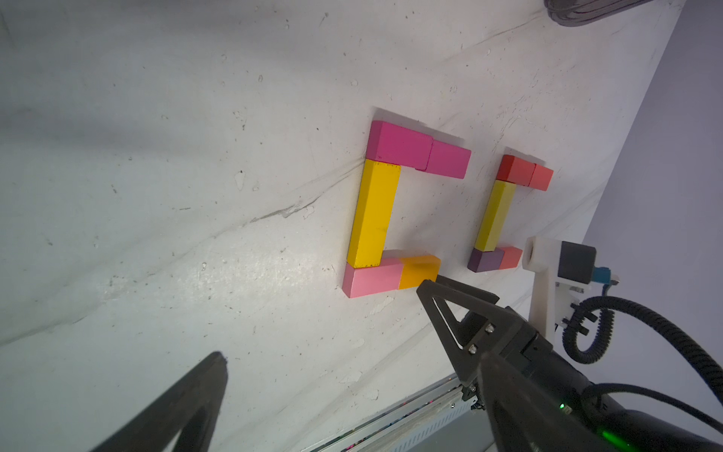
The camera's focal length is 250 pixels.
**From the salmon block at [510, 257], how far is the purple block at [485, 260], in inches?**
about 2.6 in

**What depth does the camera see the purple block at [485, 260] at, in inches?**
about 13.6 in

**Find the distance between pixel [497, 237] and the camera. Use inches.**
about 13.5 in

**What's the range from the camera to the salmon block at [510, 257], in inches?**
about 15.0 in

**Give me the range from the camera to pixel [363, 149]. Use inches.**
about 8.2 in

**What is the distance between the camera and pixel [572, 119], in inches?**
about 15.0 in

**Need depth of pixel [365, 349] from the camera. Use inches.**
about 11.4 in

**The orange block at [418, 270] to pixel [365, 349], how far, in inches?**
about 4.2 in

